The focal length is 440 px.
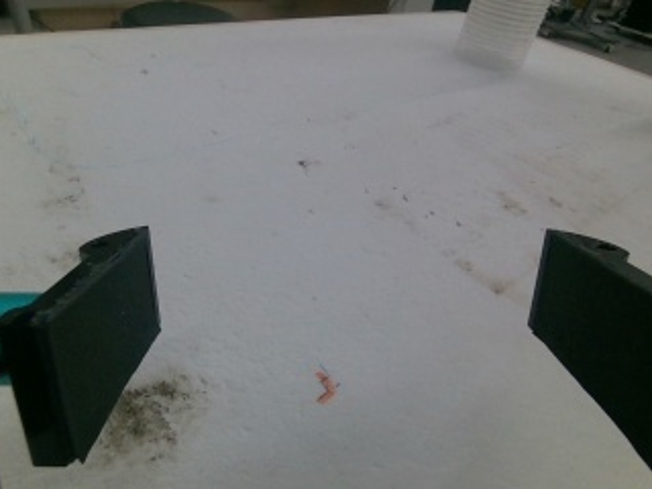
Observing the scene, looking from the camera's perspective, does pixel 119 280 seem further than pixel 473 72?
No

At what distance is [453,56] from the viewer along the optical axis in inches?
20.37

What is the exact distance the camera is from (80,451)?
6.6 cm

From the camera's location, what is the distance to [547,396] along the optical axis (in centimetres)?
15.0

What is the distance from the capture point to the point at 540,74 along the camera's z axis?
1.668 ft

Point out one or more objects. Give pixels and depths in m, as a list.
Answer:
- tiny orange scrap (327, 386): 0.137 m

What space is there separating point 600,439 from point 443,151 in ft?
0.658

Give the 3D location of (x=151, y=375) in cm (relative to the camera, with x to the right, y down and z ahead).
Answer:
(-5.2, 3.9, 12.8)

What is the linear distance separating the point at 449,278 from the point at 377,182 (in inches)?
3.13

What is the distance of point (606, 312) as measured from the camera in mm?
85

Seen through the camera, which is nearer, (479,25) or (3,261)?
(3,261)

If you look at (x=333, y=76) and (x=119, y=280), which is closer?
(x=119, y=280)

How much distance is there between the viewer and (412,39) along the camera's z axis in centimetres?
53.4

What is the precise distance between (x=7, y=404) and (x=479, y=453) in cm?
12.3

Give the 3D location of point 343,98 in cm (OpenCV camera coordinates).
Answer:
(1.3, -11.6, 35.1)

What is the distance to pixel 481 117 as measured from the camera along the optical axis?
0.371 meters

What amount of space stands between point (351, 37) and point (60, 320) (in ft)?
1.753

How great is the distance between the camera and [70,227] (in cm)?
17.5
